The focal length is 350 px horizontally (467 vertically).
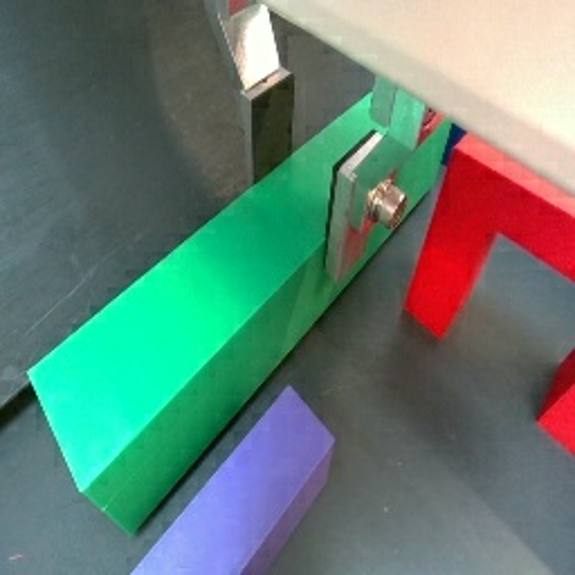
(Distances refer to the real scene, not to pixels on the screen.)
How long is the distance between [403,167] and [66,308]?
0.522ft

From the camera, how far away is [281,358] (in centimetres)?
14.9

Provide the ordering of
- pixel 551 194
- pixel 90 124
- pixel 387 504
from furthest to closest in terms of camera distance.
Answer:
1. pixel 90 124
2. pixel 387 504
3. pixel 551 194

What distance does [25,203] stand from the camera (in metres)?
0.139

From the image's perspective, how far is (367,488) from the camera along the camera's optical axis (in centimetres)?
12.9

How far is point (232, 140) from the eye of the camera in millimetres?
189

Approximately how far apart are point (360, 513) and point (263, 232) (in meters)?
0.088

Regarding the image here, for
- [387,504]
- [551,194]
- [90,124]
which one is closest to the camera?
[551,194]

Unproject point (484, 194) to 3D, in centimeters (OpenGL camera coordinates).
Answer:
(6.8, 2.4, -11.7)

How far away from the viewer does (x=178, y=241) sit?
17.2 cm

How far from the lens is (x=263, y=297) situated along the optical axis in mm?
129

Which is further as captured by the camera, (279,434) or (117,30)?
(117,30)

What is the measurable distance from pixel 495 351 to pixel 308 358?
0.275 ft

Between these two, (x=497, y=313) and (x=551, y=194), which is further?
(x=497, y=313)

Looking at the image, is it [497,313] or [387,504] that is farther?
[497,313]

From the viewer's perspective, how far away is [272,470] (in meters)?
0.102

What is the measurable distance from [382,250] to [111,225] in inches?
5.28

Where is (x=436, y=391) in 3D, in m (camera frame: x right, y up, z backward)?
(0.066, -0.032, -0.148)

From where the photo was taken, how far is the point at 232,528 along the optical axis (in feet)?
0.310

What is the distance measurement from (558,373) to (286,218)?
0.125m

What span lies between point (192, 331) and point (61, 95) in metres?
0.098

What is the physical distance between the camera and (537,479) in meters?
0.130

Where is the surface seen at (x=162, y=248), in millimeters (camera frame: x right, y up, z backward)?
(-56, 15, -168)
